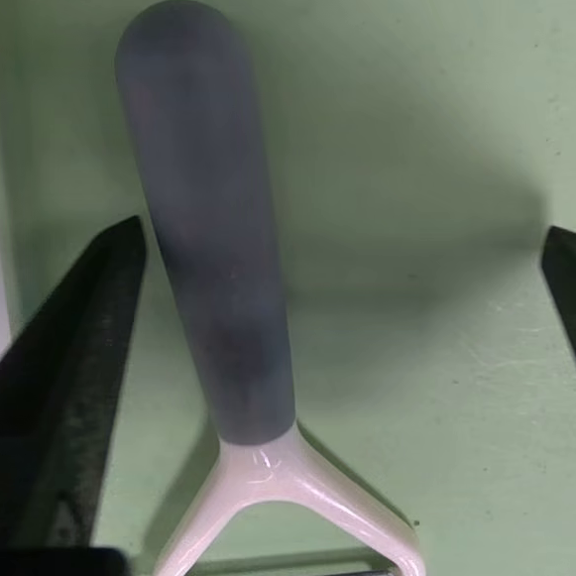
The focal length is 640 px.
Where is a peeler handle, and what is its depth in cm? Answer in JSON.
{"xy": [184, 71], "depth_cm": 10.7}
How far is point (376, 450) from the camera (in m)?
0.152
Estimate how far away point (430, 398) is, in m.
0.147
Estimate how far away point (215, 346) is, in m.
0.128
